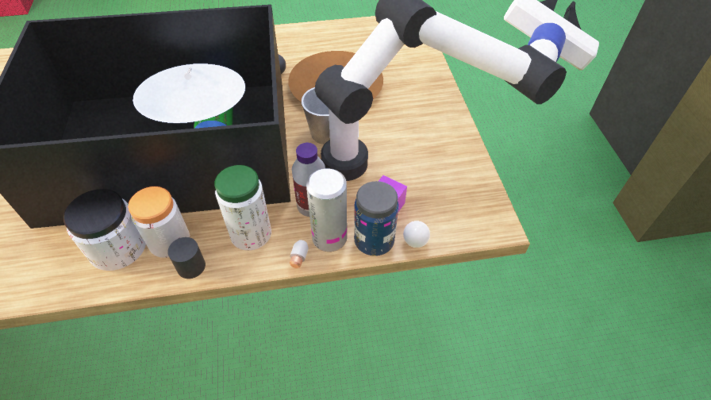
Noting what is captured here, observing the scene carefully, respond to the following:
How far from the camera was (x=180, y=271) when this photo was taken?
0.703 meters

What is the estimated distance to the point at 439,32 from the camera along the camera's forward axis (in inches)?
27.17

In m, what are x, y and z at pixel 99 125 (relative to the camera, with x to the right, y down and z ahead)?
(-0.466, -0.136, 0.911)

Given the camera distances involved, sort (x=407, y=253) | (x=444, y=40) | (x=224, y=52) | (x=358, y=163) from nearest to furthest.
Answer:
(x=444, y=40) → (x=407, y=253) → (x=358, y=163) → (x=224, y=52)

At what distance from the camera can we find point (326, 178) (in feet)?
2.170

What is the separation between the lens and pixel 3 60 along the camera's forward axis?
103.2 centimetres

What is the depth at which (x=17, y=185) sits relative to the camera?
2.284 ft

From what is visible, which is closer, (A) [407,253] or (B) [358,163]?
(A) [407,253]

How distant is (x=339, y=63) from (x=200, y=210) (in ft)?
1.409

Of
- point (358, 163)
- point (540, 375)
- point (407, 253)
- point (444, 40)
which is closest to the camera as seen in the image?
point (444, 40)

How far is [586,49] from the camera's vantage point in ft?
2.634

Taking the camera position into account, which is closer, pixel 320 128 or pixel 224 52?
pixel 320 128

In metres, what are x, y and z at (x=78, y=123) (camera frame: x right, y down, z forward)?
(-0.505, -0.140, 0.913)

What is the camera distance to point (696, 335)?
1.571 meters

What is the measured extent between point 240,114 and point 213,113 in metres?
0.129

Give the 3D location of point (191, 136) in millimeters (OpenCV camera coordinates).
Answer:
(-220, -85, 671)

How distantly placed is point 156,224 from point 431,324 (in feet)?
3.626

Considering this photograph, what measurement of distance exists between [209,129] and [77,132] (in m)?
0.383

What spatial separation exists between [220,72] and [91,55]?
0.754ft

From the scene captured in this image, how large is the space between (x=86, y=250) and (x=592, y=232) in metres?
1.667

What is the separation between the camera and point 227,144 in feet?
2.263

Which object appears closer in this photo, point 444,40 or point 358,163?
point 444,40

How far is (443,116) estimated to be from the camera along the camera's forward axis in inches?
36.86
